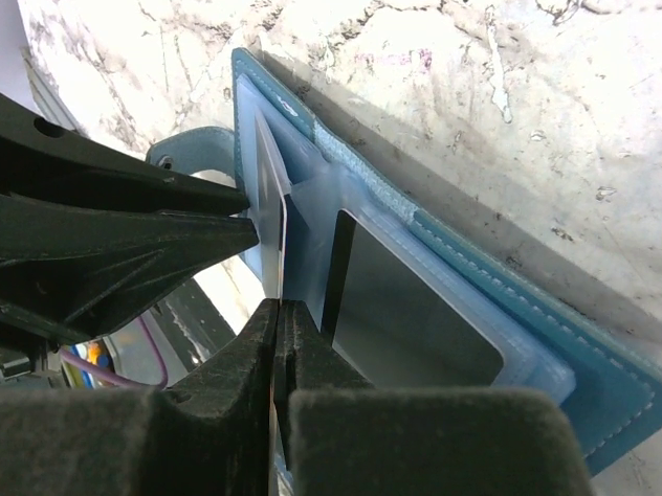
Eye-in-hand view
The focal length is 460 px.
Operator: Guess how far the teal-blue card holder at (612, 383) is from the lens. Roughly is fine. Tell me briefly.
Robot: Maybe 9 cm.
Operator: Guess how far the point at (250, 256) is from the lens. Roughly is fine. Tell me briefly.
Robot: Maybe 20 cm.
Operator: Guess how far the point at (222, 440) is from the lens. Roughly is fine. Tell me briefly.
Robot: Maybe 5 cm.
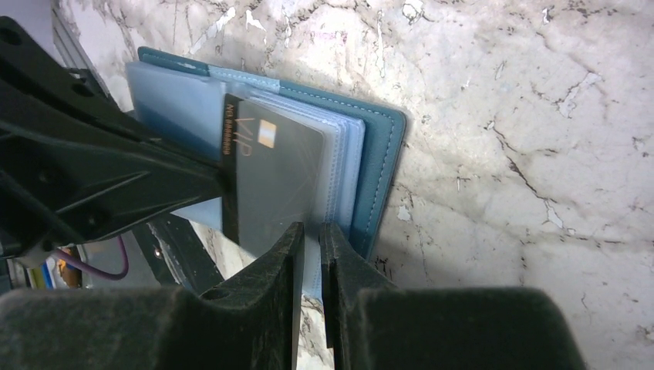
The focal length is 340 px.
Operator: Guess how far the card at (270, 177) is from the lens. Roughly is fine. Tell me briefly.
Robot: Maybe 16 cm.
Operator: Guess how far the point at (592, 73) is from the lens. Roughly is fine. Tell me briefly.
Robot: Maybe 8 cm.
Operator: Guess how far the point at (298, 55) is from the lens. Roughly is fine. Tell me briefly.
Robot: Maybe 16 cm.
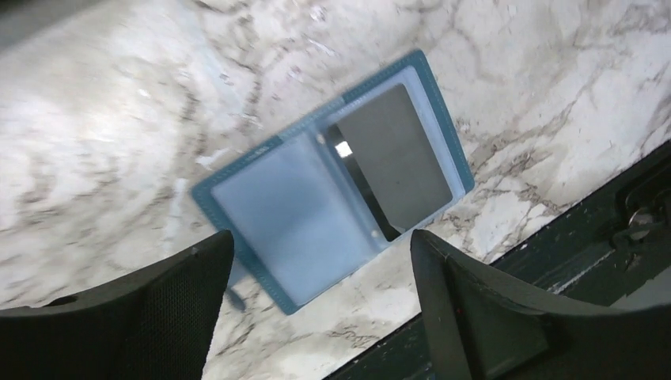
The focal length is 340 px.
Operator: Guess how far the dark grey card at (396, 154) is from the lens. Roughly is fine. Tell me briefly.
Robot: Maybe 21 cm.
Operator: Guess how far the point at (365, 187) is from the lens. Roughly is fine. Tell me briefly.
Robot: Maybe 21 cm.
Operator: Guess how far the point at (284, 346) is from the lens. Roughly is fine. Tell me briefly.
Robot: Maybe 23 cm.
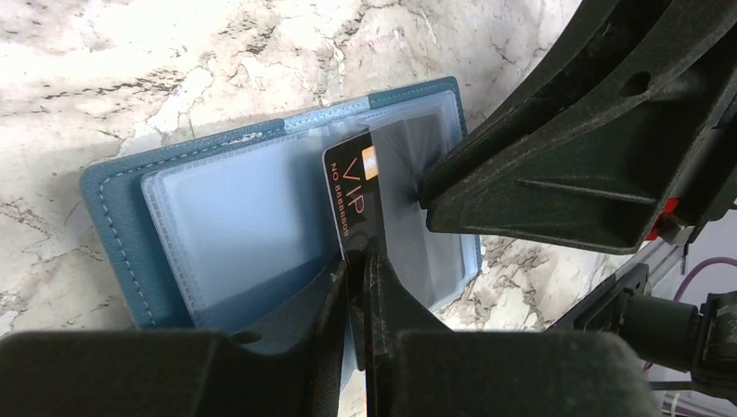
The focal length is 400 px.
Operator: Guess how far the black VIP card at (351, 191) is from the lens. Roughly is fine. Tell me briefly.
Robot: Maybe 14 cm.
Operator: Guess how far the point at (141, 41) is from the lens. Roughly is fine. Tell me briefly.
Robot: Maybe 11 cm.
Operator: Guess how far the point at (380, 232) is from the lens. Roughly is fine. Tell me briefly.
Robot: Maybe 15 cm.
